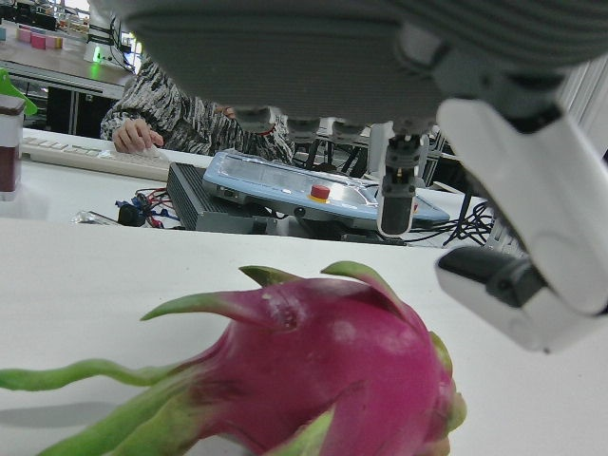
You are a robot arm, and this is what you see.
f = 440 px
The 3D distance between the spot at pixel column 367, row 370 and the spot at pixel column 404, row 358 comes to 0.020 m.
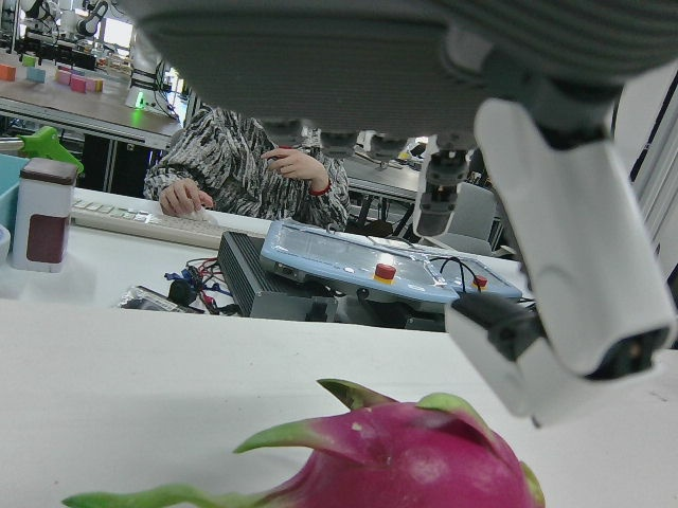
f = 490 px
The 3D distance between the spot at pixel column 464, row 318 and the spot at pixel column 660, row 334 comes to 0.047 m.
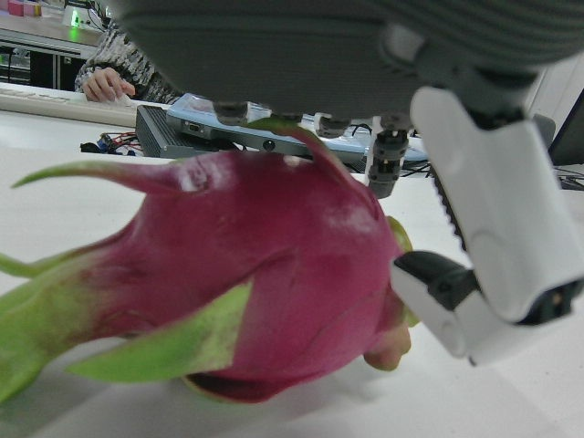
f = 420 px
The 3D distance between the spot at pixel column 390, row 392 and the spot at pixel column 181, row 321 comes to 0.125 m.
